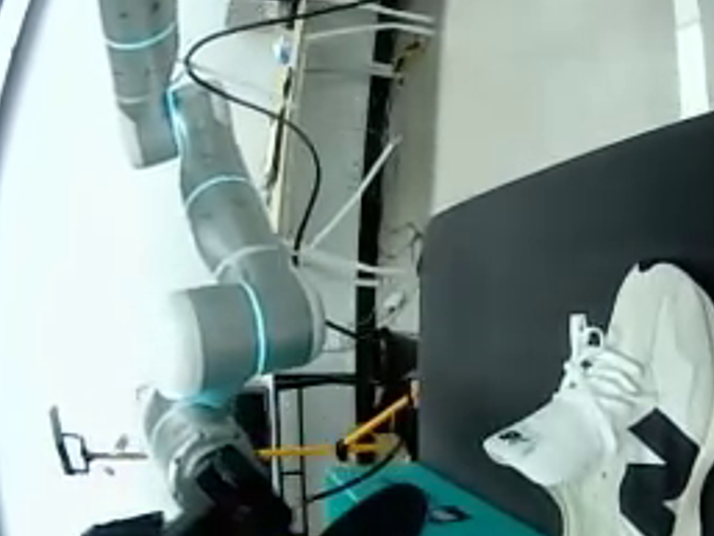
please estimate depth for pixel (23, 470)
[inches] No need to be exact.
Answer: 117in
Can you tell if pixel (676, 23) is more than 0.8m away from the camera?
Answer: yes
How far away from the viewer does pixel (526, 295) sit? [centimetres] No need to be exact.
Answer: 65cm
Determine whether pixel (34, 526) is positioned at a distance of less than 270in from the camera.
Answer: yes
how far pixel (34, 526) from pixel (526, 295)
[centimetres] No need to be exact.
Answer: 352cm
